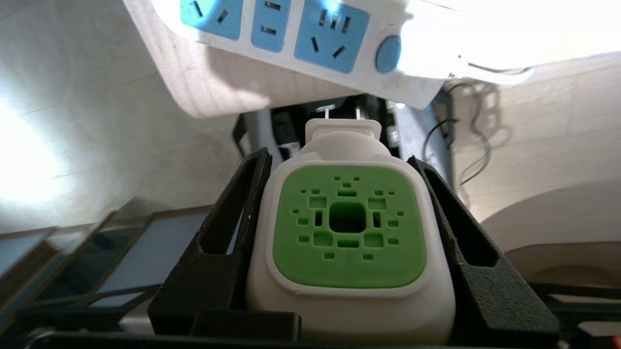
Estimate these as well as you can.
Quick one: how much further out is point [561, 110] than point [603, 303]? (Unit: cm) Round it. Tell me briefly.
The depth gap between point [603, 303] and the farther point [561, 110] is 68 cm.

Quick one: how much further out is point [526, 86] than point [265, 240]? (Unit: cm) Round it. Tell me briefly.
The depth gap between point [265, 240] and the farther point [526, 86] is 83 cm.

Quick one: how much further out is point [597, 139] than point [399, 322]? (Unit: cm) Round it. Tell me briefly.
The depth gap between point [399, 322] and the farther point [597, 139] is 88 cm.

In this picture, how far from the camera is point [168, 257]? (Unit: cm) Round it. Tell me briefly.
In this image, the depth of point [168, 257] is roughly 132 cm.

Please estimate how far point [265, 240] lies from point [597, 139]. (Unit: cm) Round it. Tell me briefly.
Point [265, 240] and point [597, 139] sit about 125 cm from each other.

